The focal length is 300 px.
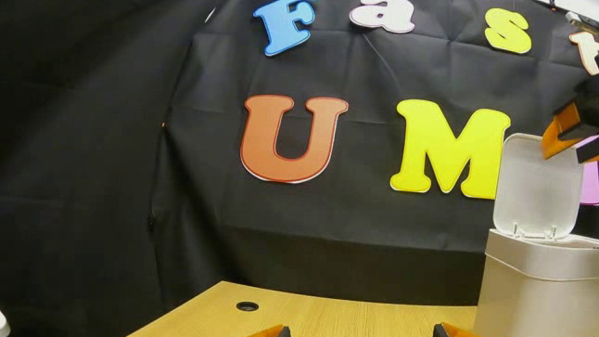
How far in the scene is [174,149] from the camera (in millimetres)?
803

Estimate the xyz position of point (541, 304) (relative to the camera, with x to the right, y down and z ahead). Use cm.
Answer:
(25.0, 15.7, 20.2)

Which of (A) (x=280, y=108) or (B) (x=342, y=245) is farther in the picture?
(A) (x=280, y=108)

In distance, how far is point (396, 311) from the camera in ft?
1.892

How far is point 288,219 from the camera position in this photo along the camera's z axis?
72.2 centimetres

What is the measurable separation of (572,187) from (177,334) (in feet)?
2.459

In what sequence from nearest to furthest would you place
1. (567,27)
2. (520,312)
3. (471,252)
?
(520,312) → (471,252) → (567,27)

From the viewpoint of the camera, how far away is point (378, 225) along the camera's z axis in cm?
68.5

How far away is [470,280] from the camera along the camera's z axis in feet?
1.961

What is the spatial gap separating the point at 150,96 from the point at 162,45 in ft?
0.614

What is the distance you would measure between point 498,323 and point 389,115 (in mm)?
625

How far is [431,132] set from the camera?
726 mm

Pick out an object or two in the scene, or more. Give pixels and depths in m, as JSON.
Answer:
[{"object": "bin", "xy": [553, 304], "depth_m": 0.194}]

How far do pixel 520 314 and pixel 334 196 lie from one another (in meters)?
0.535

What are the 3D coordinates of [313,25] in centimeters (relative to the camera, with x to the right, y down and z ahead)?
(1.8, -52.8, 86.4)

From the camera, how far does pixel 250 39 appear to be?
888 millimetres

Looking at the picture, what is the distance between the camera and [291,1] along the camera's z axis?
2.968 feet

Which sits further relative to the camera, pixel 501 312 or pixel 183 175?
pixel 183 175
